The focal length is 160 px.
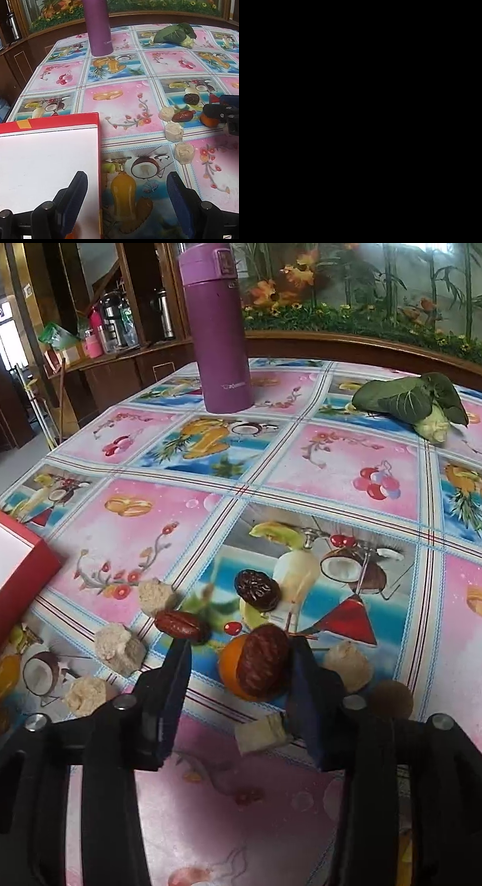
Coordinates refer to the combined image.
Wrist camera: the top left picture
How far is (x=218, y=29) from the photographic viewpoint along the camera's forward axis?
475mm

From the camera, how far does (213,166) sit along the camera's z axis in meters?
0.168

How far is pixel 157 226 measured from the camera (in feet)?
0.434

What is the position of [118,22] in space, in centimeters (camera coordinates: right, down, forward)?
(-1.5, -76.9, 108.8)

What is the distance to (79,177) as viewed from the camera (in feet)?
0.344

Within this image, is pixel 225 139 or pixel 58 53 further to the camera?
pixel 58 53

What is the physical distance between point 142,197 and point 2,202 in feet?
0.619

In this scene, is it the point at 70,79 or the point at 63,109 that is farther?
the point at 70,79

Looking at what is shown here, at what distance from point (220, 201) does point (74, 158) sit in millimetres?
190

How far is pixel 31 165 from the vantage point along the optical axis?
19.1 cm

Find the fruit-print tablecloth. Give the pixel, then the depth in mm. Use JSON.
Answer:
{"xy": [119, 103], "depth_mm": 269}

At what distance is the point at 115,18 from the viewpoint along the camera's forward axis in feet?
3.475

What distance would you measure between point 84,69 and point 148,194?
322 millimetres

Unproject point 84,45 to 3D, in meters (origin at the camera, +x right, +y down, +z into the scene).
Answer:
(-0.121, -0.255, 0.492)

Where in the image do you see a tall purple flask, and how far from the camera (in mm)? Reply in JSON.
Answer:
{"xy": [96, 18], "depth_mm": 339}

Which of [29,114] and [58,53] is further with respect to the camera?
[58,53]

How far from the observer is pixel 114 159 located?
7.69 inches

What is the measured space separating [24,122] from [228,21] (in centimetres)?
164.3

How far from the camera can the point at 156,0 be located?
101.7 cm
